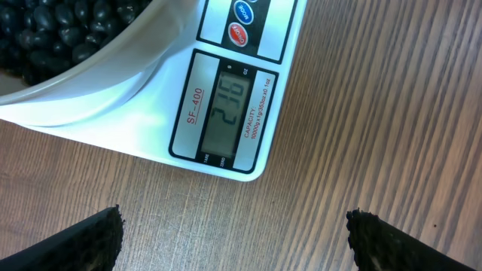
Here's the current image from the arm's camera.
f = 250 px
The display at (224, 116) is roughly 0.02 m across.
